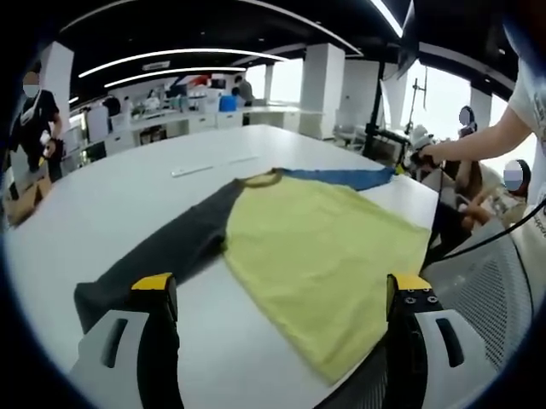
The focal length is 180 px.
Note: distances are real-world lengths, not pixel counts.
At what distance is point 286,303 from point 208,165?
489 millimetres

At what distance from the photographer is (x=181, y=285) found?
19.6 centimetres

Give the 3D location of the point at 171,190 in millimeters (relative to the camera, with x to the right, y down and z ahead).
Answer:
(-281, -26, 406)

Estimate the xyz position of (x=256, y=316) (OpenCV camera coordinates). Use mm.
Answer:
(-27, 133, 176)

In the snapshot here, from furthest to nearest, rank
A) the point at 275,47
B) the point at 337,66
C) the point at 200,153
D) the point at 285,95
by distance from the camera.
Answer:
the point at 285,95, the point at 275,47, the point at 337,66, the point at 200,153

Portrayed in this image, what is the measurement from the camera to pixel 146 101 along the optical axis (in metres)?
3.645

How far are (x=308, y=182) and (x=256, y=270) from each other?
0.957ft

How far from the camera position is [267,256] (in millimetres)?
256

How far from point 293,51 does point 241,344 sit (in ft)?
18.761

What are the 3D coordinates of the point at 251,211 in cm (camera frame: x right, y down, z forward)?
(-5.6, 2.2, 34.6)

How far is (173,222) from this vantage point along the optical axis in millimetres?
300

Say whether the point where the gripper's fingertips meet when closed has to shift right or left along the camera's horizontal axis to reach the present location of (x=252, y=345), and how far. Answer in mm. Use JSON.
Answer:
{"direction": "left", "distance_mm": 27}

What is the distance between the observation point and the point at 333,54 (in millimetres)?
3111

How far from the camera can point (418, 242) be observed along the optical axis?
28.4 cm

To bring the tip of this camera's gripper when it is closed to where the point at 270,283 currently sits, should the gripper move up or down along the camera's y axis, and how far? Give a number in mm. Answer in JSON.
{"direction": "down", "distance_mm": 57}

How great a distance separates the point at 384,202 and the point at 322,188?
173mm

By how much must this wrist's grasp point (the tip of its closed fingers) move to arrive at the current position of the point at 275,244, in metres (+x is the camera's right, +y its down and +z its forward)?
(-0.004, 0.018, 0.154)

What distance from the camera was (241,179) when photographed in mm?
469

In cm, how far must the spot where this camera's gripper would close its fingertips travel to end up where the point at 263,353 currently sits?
10.9

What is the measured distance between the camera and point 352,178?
20.14 inches

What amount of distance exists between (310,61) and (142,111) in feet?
15.718

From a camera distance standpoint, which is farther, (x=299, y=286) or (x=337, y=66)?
(x=337, y=66)

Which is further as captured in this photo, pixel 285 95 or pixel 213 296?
pixel 285 95

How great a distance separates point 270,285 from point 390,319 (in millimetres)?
167

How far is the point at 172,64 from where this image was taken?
3833mm

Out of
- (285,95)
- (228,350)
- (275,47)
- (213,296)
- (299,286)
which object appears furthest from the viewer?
(285,95)

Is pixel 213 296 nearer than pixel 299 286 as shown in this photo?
Yes
